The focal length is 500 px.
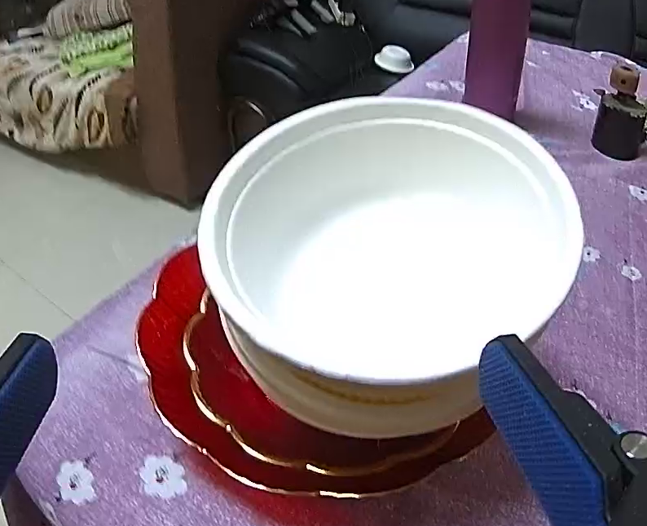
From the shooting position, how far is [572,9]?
129.1cm

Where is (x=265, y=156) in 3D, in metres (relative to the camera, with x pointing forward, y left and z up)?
(0.227, 0.027, 0.049)

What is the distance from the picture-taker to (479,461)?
0.243 metres

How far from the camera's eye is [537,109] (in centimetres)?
55.0

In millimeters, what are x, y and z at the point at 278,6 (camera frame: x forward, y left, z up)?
(1382, 127, 776)

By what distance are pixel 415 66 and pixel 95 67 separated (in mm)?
1170

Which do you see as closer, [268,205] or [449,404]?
[449,404]

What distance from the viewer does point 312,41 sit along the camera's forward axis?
4.636 feet

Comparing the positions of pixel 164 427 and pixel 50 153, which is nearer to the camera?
pixel 164 427

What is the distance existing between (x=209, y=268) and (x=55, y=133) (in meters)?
1.897

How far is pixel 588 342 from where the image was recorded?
0.301 m

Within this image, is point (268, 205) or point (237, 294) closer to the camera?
point (237, 294)

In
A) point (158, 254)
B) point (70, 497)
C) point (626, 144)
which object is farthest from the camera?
point (158, 254)

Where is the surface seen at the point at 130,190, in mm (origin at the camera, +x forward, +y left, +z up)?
(1738, 709, 258)

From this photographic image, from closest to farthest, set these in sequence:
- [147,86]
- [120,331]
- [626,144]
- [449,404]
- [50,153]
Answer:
1. [449,404]
2. [120,331]
3. [626,144]
4. [147,86]
5. [50,153]

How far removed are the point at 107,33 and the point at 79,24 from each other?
0.766 ft

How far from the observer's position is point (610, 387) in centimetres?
27.3

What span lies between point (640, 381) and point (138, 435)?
0.989ft

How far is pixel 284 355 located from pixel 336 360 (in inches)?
0.65

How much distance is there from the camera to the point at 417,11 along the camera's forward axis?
1.521m

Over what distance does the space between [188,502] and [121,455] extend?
4.4 cm

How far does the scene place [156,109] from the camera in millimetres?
1414

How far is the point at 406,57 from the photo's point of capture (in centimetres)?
152.0
